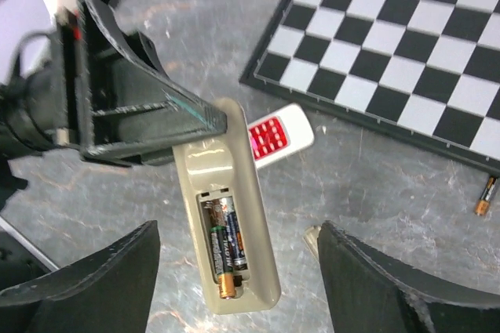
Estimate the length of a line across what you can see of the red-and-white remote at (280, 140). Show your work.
Physical size ≈ 5.6 cm
Opposite edges: (269, 114), (287, 156)
Size in the image = sqrt((287 - 269)^2 + (156 - 114)^2) = 46 px
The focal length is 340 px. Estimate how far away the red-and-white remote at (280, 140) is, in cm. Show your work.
Distance from the camera = focal length * physical size / size in the image = 340 * 5.6 / 46 = 41.4 cm
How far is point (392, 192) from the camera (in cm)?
36.1
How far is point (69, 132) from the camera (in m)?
0.197
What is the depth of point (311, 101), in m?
0.390
